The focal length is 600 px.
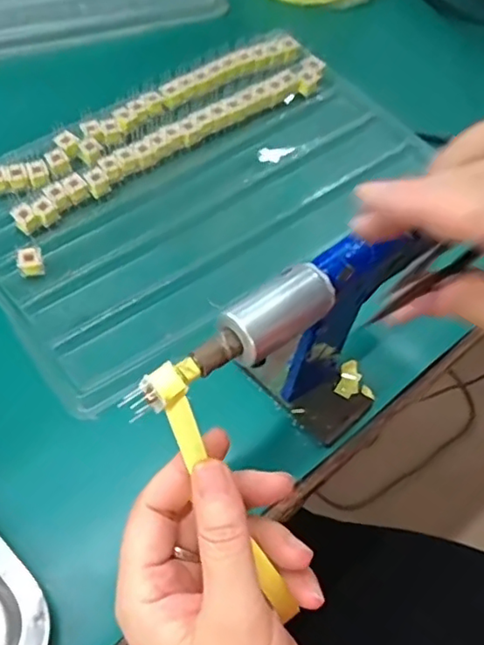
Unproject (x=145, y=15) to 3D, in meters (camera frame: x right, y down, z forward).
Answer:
(-0.087, -0.257, 0.555)

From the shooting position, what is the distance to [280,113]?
50.5cm

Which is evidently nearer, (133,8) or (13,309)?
(13,309)

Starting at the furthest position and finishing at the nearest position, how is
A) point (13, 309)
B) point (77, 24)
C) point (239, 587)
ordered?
point (77, 24) → point (13, 309) → point (239, 587)

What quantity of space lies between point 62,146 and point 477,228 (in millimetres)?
321

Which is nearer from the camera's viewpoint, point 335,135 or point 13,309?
point 13,309

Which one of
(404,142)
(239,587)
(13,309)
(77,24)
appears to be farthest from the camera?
(77,24)

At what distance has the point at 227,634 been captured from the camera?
197 mm

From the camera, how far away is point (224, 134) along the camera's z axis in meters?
0.487

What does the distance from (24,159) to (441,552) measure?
0.451 metres

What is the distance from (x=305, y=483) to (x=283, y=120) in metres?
0.291

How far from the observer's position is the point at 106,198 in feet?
1.452

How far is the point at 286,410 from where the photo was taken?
1.168 ft

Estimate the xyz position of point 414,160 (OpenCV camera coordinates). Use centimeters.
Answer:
(12.3, -11.4, 48.7)

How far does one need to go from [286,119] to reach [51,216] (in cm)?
20.3

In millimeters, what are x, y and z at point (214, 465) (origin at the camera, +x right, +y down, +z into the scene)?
(-11, 55, 222)

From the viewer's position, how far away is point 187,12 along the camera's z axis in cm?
56.3

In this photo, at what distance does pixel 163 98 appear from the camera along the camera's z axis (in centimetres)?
47.8

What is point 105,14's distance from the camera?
1.795 feet

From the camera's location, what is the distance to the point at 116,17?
1.798 ft

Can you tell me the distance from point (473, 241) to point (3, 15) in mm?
473

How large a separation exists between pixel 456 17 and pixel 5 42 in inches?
15.06
